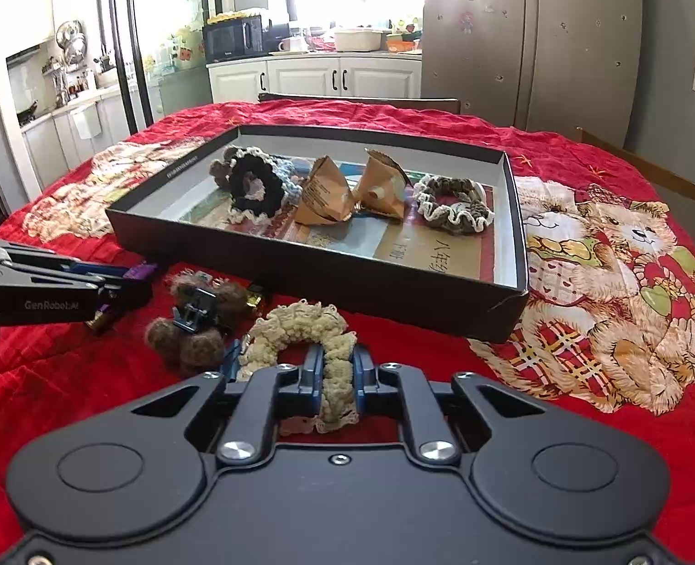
How do the fluffy cream scrunchie at x=298, y=333 and point x=283, y=220 compare, which is closer to the camera?

the fluffy cream scrunchie at x=298, y=333

How do point x=488, y=519 and the shallow black cardboard tray at x=296, y=274 compare, which is closer to the camera?

point x=488, y=519

How do the red quilted cloth at x=67, y=383 and point x=526, y=171 compare, which is closer to the camera?

the red quilted cloth at x=67, y=383

How do point x=557, y=294 and point x=573, y=466 compare, which is closer to the camera?

point x=573, y=466

How do point x=376, y=303 and point x=283, y=224 compare, which is closer to the camera?

point x=376, y=303

How far is point x=557, y=294 from point x=526, y=171?

21.1 centimetres

